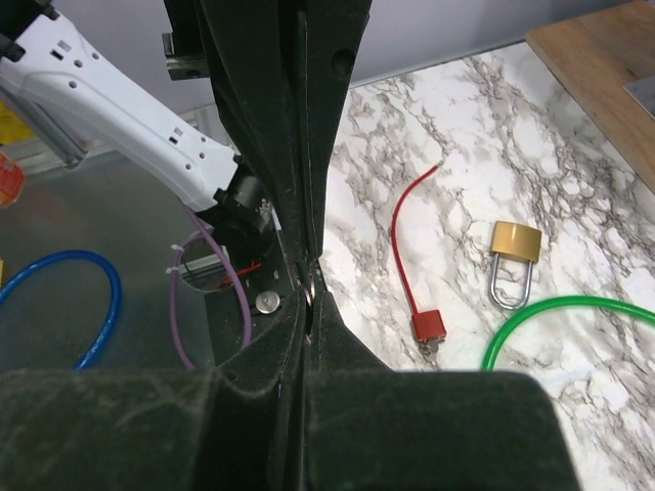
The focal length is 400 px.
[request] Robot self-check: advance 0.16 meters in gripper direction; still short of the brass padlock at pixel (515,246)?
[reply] yes
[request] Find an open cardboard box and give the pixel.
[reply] I can't see the open cardboard box here.
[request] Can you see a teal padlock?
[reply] no
